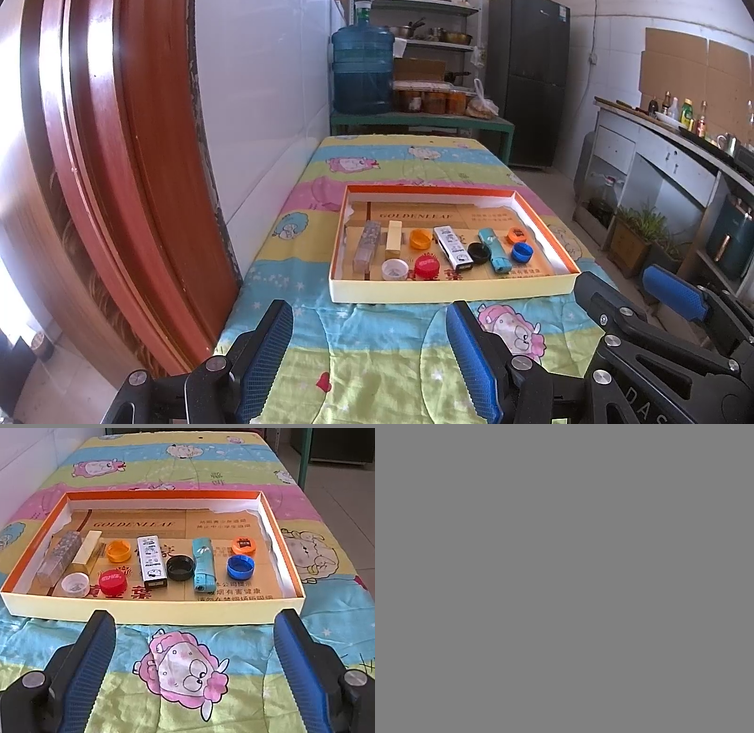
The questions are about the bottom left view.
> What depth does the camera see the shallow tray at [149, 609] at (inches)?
11.2 in
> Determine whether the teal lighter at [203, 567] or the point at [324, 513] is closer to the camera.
The teal lighter at [203, 567]
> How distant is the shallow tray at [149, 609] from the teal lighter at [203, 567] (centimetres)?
8.9 cm
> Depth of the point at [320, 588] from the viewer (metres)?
0.337 m
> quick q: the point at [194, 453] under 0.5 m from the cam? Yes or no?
No
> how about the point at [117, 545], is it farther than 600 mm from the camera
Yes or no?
No
